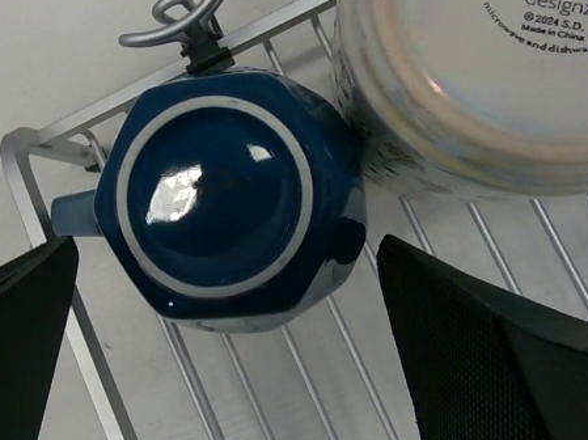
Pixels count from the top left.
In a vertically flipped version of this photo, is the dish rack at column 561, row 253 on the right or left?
right
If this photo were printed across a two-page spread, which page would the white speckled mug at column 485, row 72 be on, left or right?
right
